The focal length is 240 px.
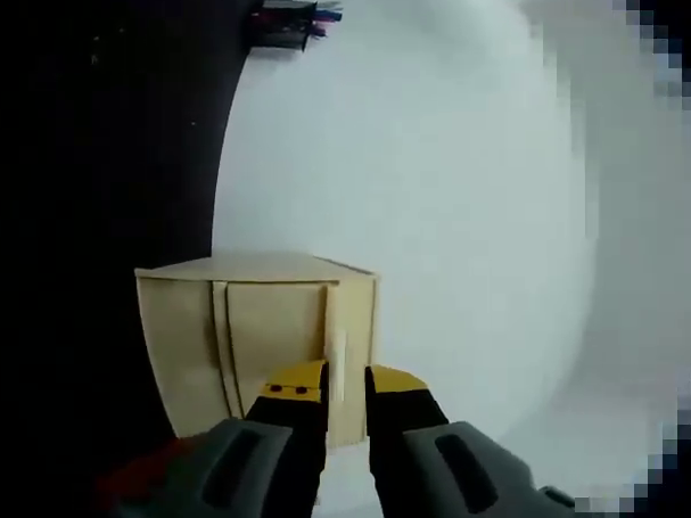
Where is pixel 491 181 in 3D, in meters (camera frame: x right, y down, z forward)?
(0.317, -0.169, 0.439)

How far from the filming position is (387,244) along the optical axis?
1.216 ft

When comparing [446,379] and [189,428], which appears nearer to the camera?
[189,428]

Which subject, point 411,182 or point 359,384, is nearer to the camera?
point 359,384

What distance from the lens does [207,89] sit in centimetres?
16.8

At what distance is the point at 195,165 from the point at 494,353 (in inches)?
26.19

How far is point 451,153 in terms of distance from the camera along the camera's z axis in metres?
0.40

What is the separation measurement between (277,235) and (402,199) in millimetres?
203

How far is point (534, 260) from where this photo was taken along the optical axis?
50.7cm

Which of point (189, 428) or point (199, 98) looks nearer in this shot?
point (189, 428)

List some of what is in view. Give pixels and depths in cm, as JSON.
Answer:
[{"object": "thin pale upright strip", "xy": [336, 363], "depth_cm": 12.9}]

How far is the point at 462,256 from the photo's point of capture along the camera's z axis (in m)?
0.42

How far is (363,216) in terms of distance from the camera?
356 millimetres

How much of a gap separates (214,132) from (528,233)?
694 millimetres

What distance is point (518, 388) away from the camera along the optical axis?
541mm

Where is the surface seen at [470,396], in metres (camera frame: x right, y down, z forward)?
(0.302, 0.338, 0.461)

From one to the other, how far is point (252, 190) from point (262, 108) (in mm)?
133

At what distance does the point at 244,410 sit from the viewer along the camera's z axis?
11.6 cm
